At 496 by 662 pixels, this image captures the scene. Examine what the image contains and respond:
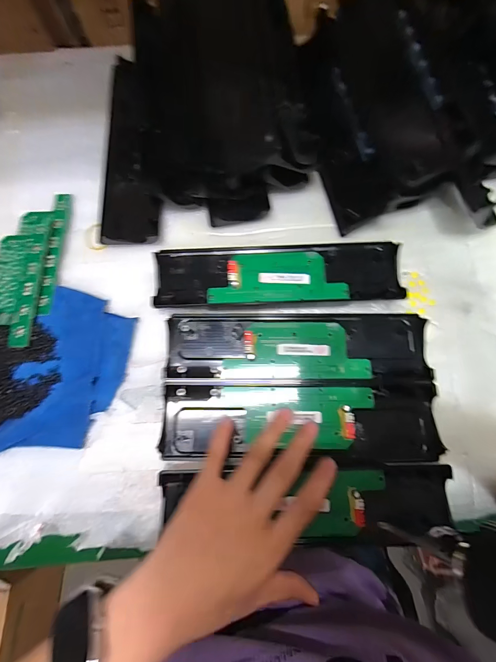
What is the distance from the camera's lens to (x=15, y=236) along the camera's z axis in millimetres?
337

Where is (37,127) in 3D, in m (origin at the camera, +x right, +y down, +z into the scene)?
(-0.260, -0.251, 0.394)

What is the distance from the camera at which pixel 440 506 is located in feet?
0.892

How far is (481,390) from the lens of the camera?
307mm

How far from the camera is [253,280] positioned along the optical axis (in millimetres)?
323

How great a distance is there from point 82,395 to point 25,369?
0.067 m

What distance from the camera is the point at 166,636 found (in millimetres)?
200

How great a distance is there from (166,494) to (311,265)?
0.838ft

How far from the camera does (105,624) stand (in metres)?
0.196

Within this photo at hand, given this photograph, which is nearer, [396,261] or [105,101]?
[396,261]

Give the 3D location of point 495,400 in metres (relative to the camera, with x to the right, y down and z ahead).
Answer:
(0.235, 0.066, 0.303)

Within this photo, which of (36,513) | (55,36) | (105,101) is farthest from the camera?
(55,36)

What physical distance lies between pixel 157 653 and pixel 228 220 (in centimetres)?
35.7

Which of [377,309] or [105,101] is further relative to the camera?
[105,101]

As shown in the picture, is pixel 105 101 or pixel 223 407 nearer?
pixel 223 407

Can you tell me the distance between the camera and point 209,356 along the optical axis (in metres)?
0.311

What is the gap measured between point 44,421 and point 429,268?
0.408m

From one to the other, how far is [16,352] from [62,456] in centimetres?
11.1

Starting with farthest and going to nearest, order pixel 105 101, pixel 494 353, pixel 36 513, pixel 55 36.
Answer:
pixel 55 36 > pixel 105 101 > pixel 494 353 > pixel 36 513

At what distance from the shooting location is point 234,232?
13.74 inches

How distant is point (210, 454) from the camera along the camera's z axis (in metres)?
0.250

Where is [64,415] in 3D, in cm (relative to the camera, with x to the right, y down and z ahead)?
(-17.1, 7.8, 29.7)

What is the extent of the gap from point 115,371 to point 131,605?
0.596 feet
